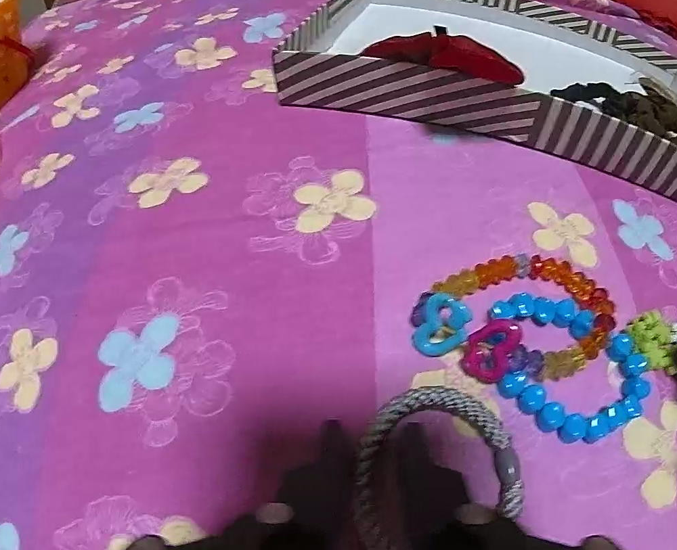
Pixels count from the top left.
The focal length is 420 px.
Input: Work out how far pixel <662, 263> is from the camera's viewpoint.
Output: 16.5 centimeters.
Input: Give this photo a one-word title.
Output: Accessories
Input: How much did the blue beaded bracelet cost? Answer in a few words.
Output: Can't tell from the photo.
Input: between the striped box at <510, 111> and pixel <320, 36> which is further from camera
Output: Pixel <320, 36>.
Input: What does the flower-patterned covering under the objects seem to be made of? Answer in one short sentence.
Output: It seems to be made of fabric.
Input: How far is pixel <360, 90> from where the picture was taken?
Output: 21.7 centimeters.
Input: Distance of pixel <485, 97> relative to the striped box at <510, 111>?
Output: 1.6 centimeters.
